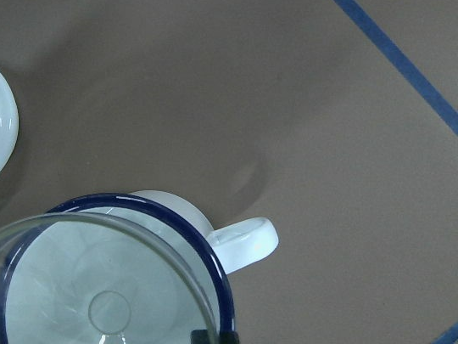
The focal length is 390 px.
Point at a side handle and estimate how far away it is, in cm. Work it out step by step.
Position in the image: (246, 242)
Opposite edges: (236, 223), (254, 263)
Span in the image = √((254 − 236)² + (263 − 223)²) = 44 px
Real span ≈ 2.2 cm
Depth = focal length × real span / span in the image = 390 × 2.2 / 44 = 19.5 cm
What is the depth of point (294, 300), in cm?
25.9
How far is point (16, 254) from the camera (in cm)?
19.6
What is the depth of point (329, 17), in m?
0.264
